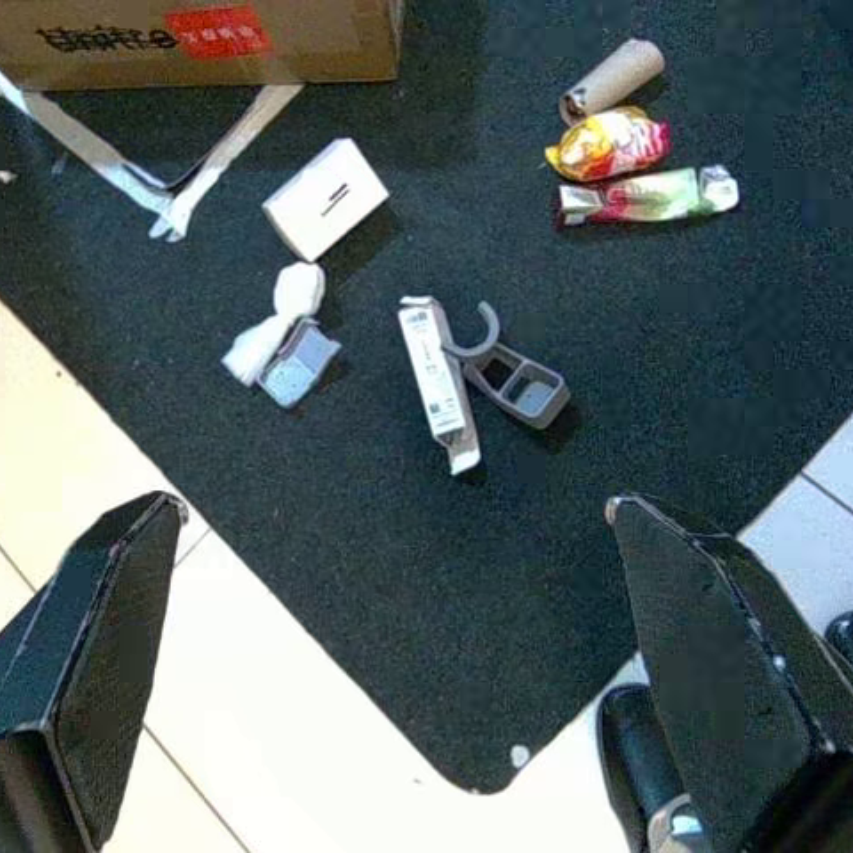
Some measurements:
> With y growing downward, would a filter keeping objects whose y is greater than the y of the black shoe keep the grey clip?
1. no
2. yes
1
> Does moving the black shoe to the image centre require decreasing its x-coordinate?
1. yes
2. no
1
